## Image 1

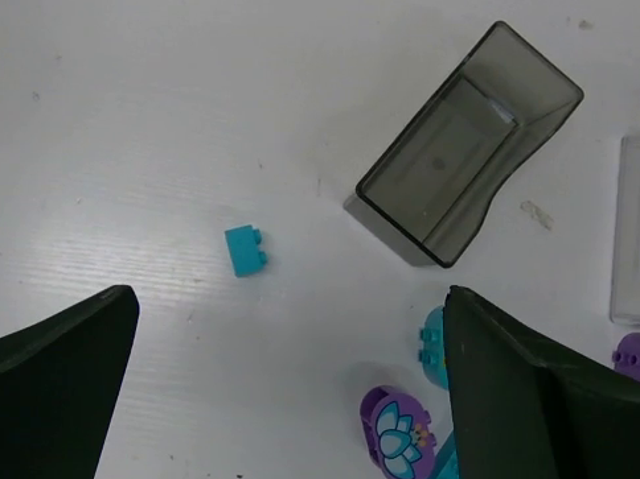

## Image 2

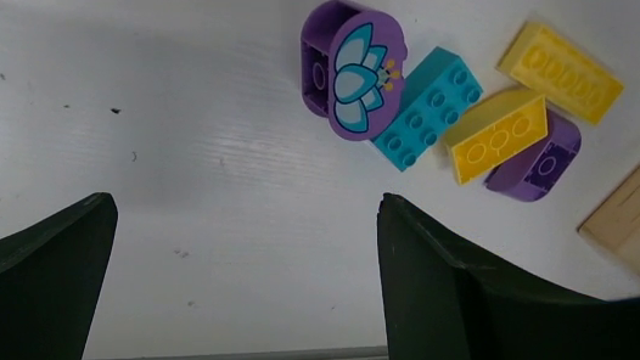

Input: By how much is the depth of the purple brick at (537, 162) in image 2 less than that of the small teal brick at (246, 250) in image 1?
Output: 2.2 inches.
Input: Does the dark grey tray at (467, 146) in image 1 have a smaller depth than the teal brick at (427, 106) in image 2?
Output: No.
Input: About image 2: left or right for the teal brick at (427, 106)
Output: Right.
